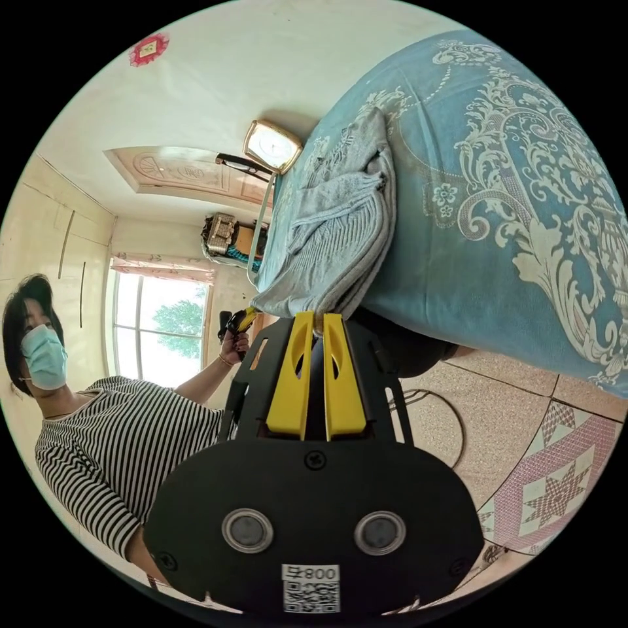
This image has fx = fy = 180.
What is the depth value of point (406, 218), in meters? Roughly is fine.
0.22
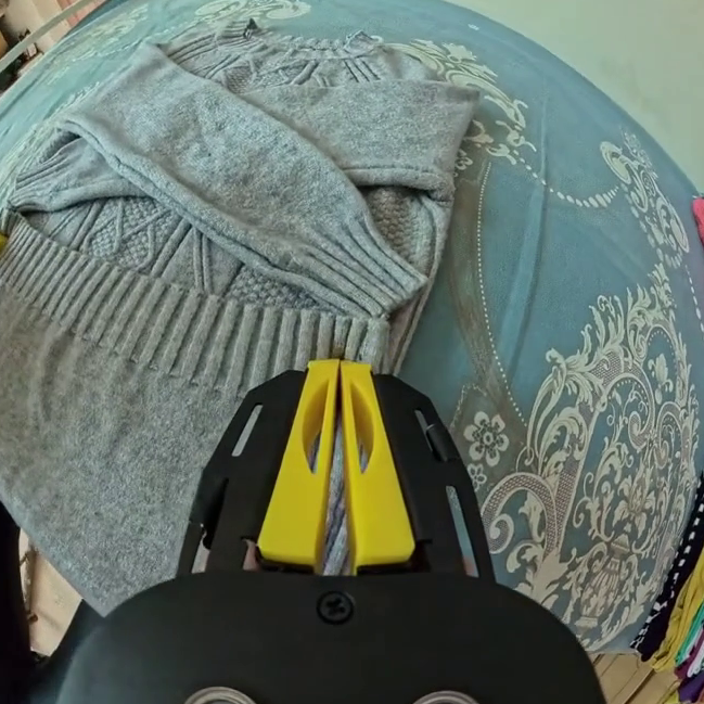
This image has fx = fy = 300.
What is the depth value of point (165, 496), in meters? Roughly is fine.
0.15
